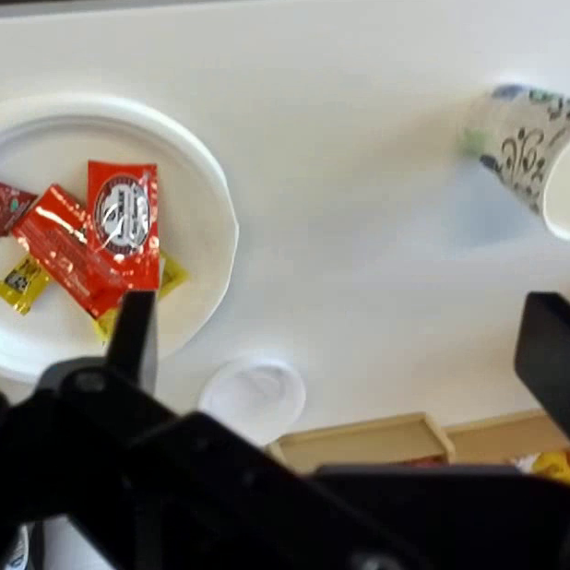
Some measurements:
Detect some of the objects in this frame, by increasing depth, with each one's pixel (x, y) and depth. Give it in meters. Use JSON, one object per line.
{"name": "red snack packet", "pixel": [122, 230], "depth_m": 0.443}
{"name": "red snack packet", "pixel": [53, 231], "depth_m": 0.446}
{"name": "white plastic lid", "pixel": [259, 400], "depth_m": 0.582}
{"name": "wooden box", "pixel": [409, 439], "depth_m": 0.630}

